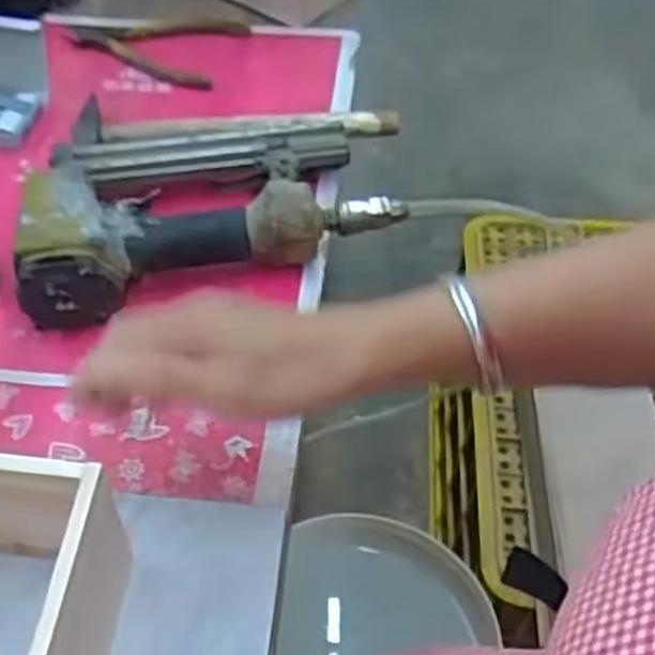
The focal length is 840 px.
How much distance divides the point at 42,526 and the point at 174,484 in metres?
0.09

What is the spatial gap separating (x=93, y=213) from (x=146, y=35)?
298 mm

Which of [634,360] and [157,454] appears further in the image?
[157,454]

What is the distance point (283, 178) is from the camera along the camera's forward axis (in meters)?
0.61

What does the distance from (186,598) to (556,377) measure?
21.3cm

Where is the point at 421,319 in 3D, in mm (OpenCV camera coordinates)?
(43, -2, 396)

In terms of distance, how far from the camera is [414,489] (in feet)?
4.29

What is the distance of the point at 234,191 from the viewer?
0.60m

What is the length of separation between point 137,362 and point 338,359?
0.09 metres

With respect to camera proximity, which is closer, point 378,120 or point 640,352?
point 640,352

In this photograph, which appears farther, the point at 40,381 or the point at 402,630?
the point at 402,630

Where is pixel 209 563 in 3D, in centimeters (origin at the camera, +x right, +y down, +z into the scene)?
(-6.1, 12.2, 41.9)

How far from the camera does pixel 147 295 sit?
0.57 metres

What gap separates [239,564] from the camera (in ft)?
1.38

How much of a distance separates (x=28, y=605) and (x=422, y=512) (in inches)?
35.40

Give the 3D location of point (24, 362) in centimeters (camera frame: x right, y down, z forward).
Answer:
(-19.3, 2.2, 52.5)

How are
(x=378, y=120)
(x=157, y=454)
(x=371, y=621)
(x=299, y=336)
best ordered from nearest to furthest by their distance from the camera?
(x=299, y=336) < (x=157, y=454) < (x=378, y=120) < (x=371, y=621)

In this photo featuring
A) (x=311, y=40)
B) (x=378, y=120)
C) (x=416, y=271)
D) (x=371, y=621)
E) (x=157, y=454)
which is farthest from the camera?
(x=416, y=271)

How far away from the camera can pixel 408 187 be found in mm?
1857

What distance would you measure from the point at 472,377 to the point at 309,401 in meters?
0.08

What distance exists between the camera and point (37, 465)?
13.99 inches

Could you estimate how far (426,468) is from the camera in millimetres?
1303

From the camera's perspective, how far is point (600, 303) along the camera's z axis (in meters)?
0.39
